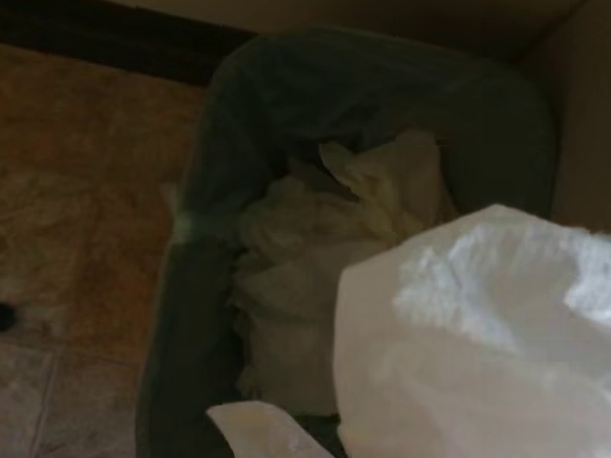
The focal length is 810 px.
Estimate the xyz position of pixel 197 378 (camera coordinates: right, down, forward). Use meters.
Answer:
(-0.109, 0.150, 0.822)

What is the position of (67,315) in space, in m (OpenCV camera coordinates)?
(-0.364, 0.131, 1.256)

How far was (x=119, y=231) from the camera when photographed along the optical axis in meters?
1.27

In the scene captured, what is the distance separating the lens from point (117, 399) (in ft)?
4.08

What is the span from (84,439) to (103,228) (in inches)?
12.57

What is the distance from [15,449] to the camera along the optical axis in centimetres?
123.4

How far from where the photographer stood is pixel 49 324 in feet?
4.11

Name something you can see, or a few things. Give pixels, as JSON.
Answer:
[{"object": "trash bin", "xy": [186, 334]}, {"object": "tissue", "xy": [538, 386]}]

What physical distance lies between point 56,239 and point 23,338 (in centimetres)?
15.6

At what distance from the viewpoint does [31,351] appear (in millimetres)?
1249

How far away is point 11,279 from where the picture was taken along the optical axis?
126.1 centimetres

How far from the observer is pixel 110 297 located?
49.61 inches

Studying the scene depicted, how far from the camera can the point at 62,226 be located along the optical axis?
1272 mm
